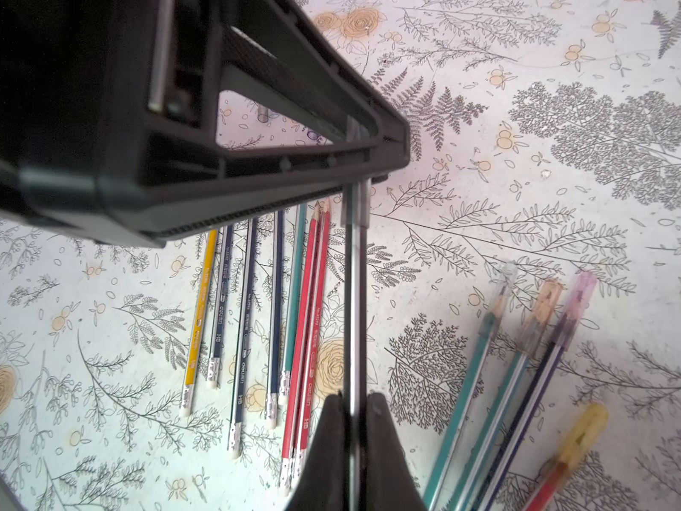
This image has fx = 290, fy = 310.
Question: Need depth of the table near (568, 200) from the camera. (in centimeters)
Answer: I'd estimate 19.1 centimeters.

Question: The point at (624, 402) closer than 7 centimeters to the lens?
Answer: Nope

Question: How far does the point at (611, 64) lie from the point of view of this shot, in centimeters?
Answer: The depth is 21.6 centimeters.

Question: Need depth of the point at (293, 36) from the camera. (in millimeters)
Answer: It's roughly 84 millimeters from the lens.

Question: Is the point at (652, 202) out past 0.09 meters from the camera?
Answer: Yep

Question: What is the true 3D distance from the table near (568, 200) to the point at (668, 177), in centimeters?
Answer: Approximately 6.4 centimeters.

